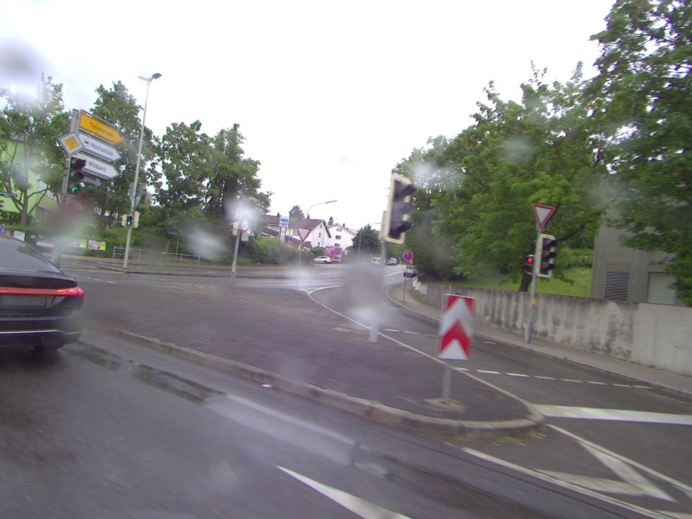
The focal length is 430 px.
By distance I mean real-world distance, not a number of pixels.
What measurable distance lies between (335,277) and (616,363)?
1449 inches

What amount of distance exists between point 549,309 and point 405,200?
9.77m

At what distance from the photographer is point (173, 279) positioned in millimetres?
21876

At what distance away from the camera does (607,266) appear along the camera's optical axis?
24465 mm

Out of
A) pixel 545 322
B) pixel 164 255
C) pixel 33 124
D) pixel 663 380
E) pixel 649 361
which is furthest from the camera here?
pixel 164 255

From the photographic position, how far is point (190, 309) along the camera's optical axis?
10573 millimetres

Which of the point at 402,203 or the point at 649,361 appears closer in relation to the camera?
the point at 402,203

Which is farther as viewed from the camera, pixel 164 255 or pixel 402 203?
pixel 164 255

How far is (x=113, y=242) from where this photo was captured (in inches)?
1325

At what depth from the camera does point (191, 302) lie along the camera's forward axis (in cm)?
1191

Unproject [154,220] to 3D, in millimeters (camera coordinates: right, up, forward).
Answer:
(-19626, 3827, 42613)

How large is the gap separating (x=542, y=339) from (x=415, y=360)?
1032 cm

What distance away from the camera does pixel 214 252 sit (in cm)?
4784

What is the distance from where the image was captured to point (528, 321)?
16.9 m

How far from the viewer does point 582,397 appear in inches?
300

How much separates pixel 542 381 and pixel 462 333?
443 cm

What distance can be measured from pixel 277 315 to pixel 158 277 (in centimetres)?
1275

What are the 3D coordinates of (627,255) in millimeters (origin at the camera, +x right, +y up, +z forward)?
(14799, 164, 23447)

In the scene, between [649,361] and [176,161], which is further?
[176,161]

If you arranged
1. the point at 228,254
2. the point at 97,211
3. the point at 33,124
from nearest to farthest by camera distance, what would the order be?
the point at 33,124
the point at 97,211
the point at 228,254

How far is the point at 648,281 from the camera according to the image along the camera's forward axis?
2224 cm

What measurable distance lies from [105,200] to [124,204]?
7.55 feet

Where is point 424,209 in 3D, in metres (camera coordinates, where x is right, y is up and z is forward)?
(7.42, 4.57, 41.34)
